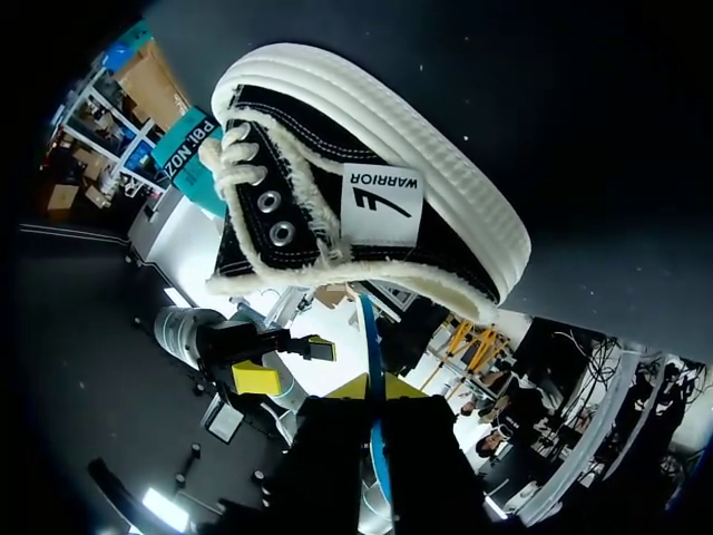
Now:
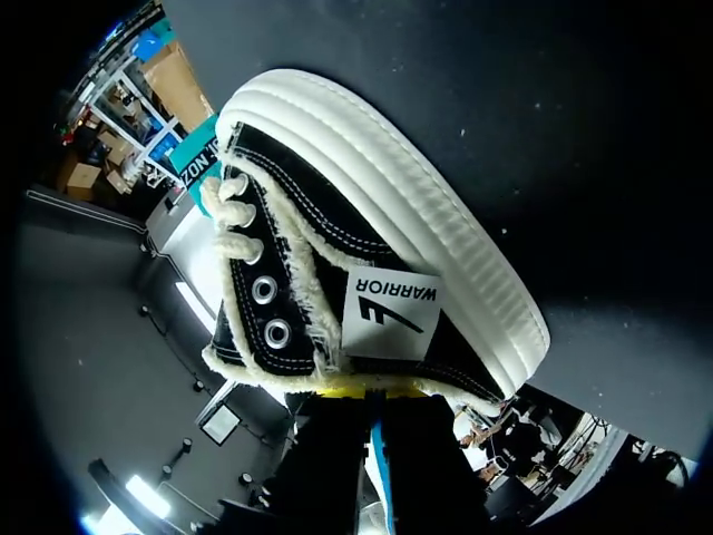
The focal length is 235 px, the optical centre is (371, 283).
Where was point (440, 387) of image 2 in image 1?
[435, 272]
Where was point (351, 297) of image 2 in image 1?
[346, 190]
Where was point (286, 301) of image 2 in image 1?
[290, 206]
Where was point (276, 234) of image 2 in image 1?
[278, 157]
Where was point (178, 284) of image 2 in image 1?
[167, 290]
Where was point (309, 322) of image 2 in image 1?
[310, 219]
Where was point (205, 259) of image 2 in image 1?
[192, 259]
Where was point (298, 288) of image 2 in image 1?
[299, 193]
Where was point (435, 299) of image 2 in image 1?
[416, 187]
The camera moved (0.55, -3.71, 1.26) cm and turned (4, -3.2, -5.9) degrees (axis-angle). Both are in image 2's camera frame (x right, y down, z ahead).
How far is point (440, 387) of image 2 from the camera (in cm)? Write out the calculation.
In image 1: (435, 272)
Lens distortion: too large to triangulate
Estimated depth ≈ 8.7 cm
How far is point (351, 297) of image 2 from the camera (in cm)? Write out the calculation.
In image 1: (346, 190)
Lens distortion: small
Corrected for the turn = (346, 190) rotated by (-4, 3.2, 5.9) degrees = (368, 207)
Disparity in y = 207 − 297 = -90 px
Pixels from centre = 207 − 283 = -76 px
Depth = (focal length × move down − pixels from centre × move ahead) / disparity = (235 × (-3.71) − (-76) × 1.26) / (-90) = (-871.85 − (-95.76)) / (-90) = -776.09 / (-90) = 8.6 cm
